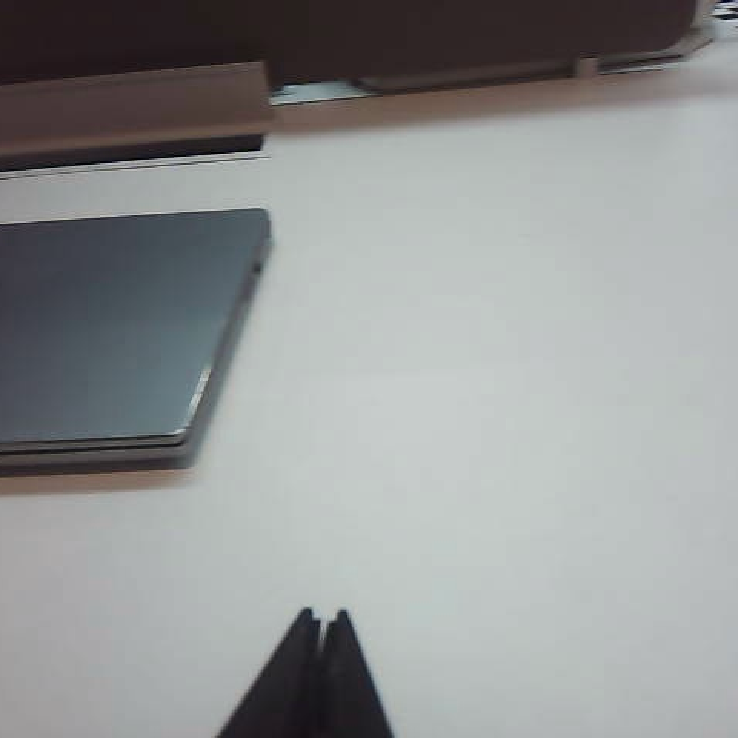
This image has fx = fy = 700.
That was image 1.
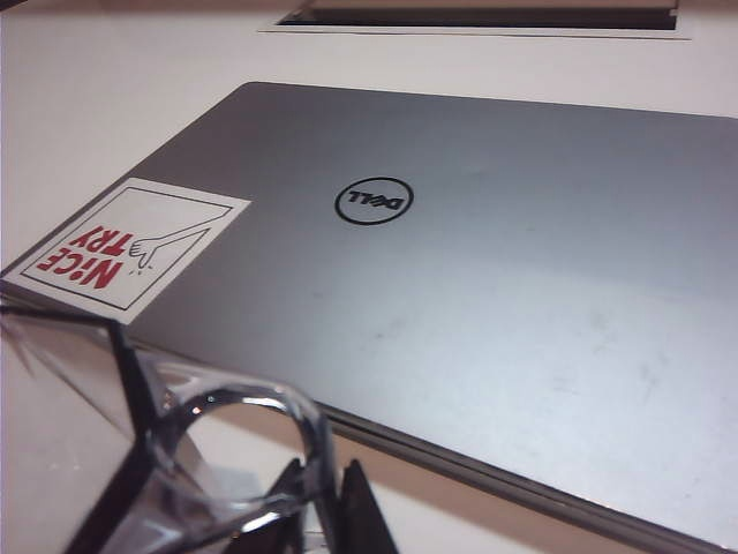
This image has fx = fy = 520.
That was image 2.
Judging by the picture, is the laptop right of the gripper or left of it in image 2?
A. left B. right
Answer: B.
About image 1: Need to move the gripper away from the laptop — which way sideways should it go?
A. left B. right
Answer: B.
